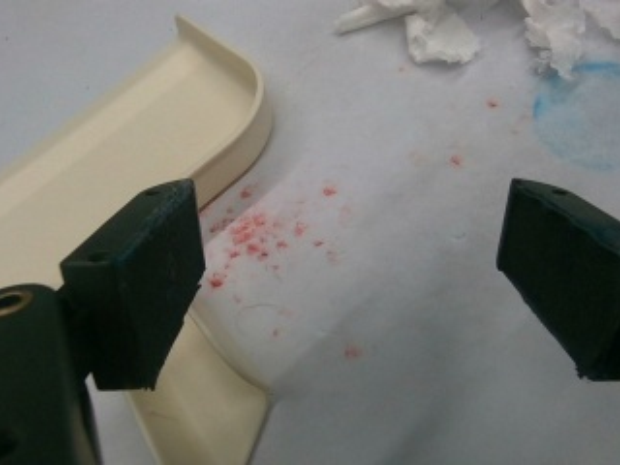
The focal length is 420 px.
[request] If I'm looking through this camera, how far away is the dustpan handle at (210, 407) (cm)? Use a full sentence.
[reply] The z-distance from the camera to the dustpan handle at (210, 407) is 12.4 cm.
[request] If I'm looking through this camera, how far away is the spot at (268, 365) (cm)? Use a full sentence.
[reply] The z-distance from the camera to the spot at (268, 365) is 12.7 cm.
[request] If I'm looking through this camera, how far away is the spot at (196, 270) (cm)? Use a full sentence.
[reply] The z-distance from the camera to the spot at (196, 270) is 10.4 cm.
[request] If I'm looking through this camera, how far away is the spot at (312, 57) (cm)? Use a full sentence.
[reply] The z-distance from the camera to the spot at (312, 57) is 19.1 cm.
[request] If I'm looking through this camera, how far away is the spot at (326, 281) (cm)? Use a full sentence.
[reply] The z-distance from the camera to the spot at (326, 281) is 13.5 cm.
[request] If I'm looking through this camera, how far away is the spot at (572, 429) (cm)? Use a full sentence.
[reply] The z-distance from the camera to the spot at (572, 429) is 9.9 cm.
